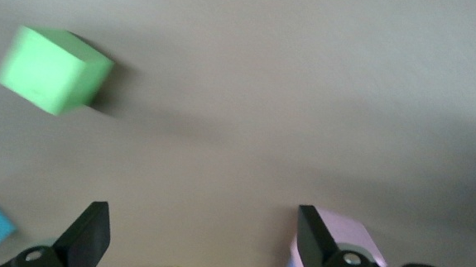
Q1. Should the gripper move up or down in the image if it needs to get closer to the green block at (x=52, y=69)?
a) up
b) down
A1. a

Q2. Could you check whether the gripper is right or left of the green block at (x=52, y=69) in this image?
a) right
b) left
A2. a

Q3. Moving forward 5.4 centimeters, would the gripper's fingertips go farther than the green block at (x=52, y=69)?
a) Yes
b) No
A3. b

